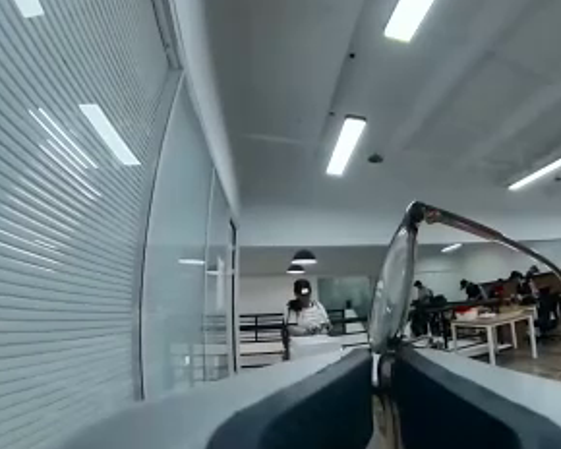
Which one is deeper in the image, the spot at (x=438, y=26) or the spot at (x=118, y=140)?
the spot at (x=438, y=26)

Which one is deeper in the image, the spot at (x=279, y=95) or the spot at (x=130, y=314)?
the spot at (x=279, y=95)

How far off is the spot at (x=534, y=82) from whoever took this picture?
2.42 m

Work out how far the spot at (x=306, y=35) is from the camera's viewpoint.
2.50 m

What's the as-the-crow-flies distance from the spot at (x=118, y=140) to the spot at (x=306, y=35)?
2.30 m

what is distance of the spot at (x=519, y=64) to the camera
2.29 m

Tell me the distance between the spot at (x=130, y=314) and the spot at (x=438, y=26).
3.20 m

